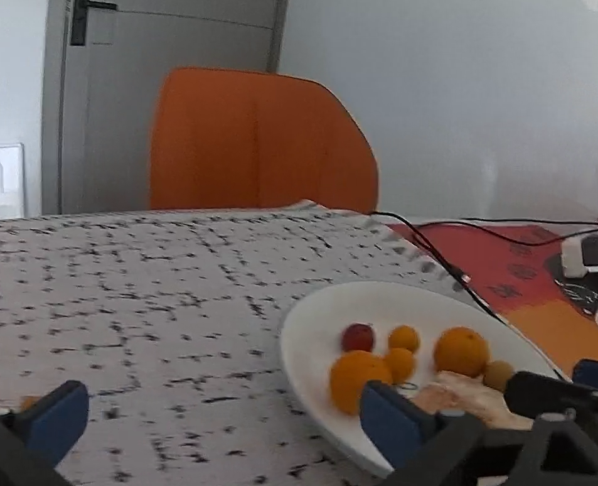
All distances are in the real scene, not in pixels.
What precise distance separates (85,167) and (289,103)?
1.014 metres

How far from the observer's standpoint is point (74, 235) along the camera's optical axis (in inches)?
16.63

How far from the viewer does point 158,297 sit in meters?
0.350

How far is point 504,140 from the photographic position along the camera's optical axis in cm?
96.5

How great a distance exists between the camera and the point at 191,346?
0.994 ft

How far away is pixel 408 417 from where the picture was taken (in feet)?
0.368

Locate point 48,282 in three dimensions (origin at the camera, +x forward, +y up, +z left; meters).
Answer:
(0.335, -0.030, 0.200)

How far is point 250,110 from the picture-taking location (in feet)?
2.751

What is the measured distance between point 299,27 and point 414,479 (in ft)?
5.853

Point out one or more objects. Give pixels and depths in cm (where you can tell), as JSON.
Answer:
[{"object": "plate", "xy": [305, 358], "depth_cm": 28.4}, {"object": "small orange fruit", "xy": [31, 401]}]

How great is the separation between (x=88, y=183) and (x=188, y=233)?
130.3 cm

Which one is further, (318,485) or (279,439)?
(279,439)

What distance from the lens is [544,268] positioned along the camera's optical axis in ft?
2.108

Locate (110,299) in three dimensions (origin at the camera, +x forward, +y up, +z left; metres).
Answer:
(0.331, -0.042, 0.142)

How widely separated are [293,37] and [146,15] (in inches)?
21.78

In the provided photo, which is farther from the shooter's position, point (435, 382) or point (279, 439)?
point (435, 382)

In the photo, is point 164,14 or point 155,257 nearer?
point 155,257

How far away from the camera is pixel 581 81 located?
0.776 meters
